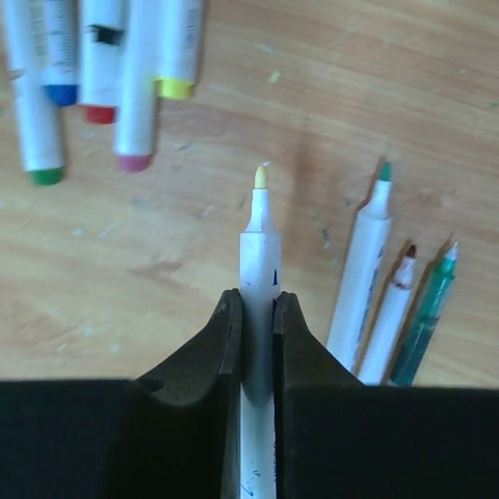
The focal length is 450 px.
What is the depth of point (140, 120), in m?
0.158
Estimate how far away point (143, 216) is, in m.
0.179
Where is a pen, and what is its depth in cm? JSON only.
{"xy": [431, 301], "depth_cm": 17.6}
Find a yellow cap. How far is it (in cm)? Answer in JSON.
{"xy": [175, 88], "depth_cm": 15.4}
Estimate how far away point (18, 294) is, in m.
0.194
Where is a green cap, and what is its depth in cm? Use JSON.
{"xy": [46, 177], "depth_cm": 16.7}
